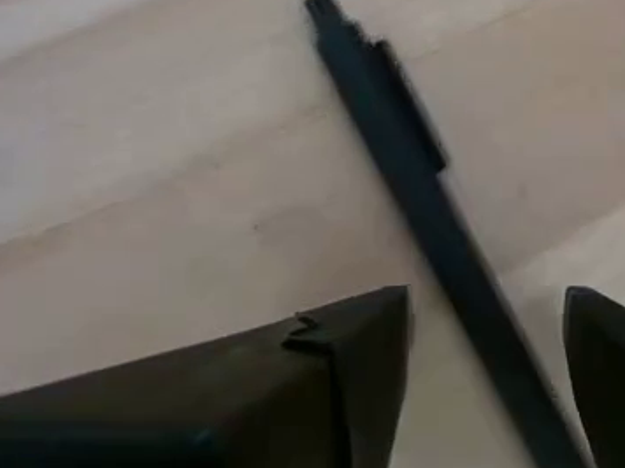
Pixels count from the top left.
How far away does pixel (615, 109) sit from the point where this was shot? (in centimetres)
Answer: Approximately 12.0 centimetres.
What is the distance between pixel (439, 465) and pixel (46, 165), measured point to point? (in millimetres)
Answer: I get 97 millimetres.
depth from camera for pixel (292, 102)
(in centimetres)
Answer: 12.2 centimetres from the camera.
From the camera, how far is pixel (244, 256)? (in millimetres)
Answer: 118 millimetres or so.
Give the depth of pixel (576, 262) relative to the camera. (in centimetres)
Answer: It's 11.6 centimetres away.
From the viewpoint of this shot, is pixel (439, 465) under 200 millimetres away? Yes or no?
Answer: yes
